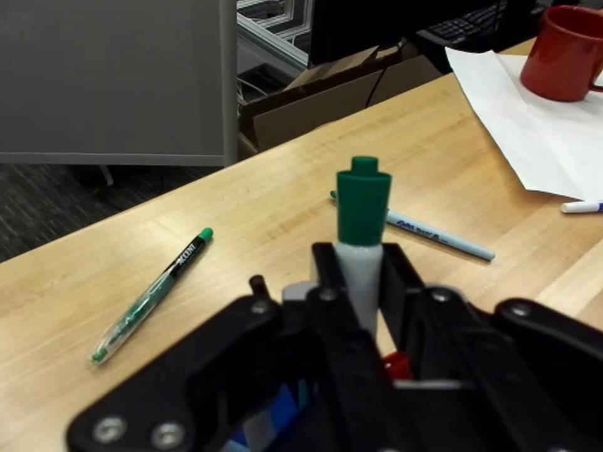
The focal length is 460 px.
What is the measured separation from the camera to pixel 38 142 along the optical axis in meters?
1.40

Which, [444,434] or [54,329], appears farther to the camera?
[54,329]

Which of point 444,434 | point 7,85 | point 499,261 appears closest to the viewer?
point 444,434

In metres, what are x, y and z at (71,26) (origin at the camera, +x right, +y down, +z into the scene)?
(-0.604, -0.523, 1.177)

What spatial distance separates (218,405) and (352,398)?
0.03 m

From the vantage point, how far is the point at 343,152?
47.9cm

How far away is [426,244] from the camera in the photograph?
401 millimetres

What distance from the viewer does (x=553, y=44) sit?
54.2 centimetres

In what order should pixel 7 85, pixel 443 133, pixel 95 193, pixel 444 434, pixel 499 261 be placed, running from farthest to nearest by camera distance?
pixel 95 193
pixel 7 85
pixel 443 133
pixel 499 261
pixel 444 434

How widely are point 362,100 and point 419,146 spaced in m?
1.35

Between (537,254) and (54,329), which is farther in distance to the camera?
(537,254)

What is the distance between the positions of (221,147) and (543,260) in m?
1.29

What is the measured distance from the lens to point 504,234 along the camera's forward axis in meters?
0.42

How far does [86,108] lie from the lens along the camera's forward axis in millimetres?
1352

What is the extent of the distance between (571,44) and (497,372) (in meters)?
0.56

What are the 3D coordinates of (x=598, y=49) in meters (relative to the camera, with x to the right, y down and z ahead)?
(0.322, -0.193, 0.520)

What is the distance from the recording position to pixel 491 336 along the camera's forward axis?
0.341 ft

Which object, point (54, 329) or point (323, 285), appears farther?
point (54, 329)

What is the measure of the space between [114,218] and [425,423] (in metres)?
0.36

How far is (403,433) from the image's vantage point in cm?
7.2

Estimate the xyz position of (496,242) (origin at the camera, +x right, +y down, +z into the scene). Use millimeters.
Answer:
(168, 14, 409)

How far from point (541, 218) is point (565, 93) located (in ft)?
0.73

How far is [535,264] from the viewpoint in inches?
15.60
